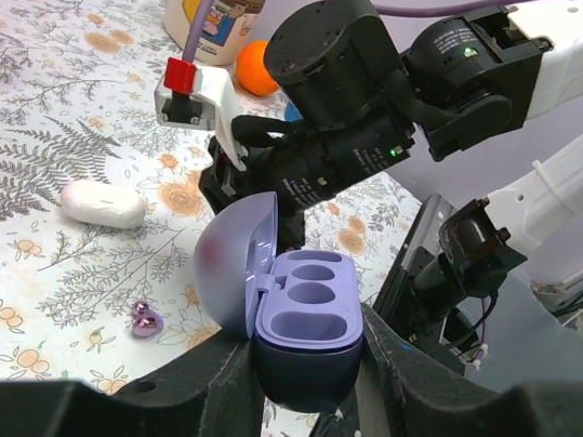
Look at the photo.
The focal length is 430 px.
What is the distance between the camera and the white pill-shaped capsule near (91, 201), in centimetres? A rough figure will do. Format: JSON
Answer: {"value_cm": 35}
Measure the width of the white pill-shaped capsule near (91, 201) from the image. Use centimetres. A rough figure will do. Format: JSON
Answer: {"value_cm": 4}
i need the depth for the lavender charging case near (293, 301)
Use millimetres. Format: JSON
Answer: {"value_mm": 118}
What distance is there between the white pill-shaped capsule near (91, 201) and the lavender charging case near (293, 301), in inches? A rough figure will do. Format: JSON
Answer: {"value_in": 12}
